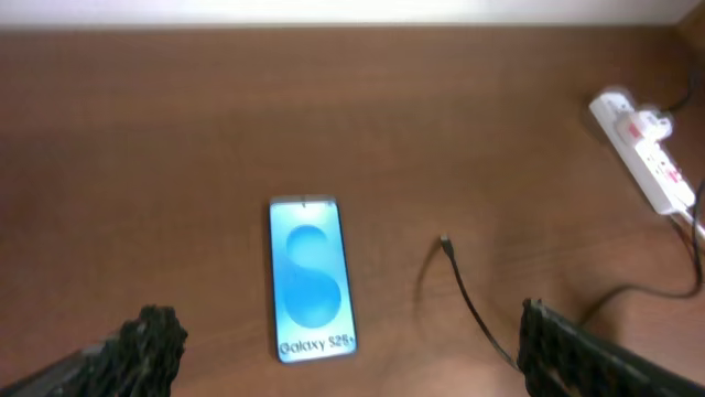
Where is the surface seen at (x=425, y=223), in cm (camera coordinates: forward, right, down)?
(41.9, 8.5, 2.8)

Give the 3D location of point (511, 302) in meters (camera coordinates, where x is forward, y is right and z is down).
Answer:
(0.402, 0.179, 0.117)

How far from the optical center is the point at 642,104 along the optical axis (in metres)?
0.64

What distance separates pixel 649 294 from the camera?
454 millimetres

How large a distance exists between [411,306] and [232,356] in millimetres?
179

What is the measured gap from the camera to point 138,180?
361 millimetres

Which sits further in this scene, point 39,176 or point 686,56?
point 686,56

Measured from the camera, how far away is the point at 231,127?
0.41 metres

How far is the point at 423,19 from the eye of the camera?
1.890 feet

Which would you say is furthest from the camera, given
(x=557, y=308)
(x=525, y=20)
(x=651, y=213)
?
(x=525, y=20)

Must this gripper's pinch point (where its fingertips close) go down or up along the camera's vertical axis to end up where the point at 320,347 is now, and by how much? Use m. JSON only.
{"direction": "down", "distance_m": 0.103}

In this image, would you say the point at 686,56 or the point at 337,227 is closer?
the point at 337,227

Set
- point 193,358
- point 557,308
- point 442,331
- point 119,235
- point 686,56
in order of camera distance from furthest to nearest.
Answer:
point 686,56
point 557,308
point 442,331
point 119,235
point 193,358

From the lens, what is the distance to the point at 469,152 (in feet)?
1.58

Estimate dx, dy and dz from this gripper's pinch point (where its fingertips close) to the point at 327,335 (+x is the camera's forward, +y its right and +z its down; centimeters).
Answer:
(24.0, -2.3, 9.4)

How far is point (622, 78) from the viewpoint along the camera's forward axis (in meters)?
0.65

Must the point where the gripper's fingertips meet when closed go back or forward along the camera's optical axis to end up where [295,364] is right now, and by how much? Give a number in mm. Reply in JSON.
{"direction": "forward", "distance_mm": 228}

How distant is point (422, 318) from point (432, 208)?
5.07 inches

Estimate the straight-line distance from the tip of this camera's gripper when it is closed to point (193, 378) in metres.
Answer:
0.27

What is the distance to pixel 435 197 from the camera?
438mm

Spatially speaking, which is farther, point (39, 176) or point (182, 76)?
point (182, 76)

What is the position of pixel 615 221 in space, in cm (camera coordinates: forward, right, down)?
(49.5, 36.6, 3.1)

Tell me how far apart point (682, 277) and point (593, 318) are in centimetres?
17.8

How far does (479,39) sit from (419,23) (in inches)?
4.30

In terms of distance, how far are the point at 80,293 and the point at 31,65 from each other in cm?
26.7

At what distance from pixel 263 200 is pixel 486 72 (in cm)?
40.9

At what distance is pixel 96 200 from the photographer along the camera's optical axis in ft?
1.13
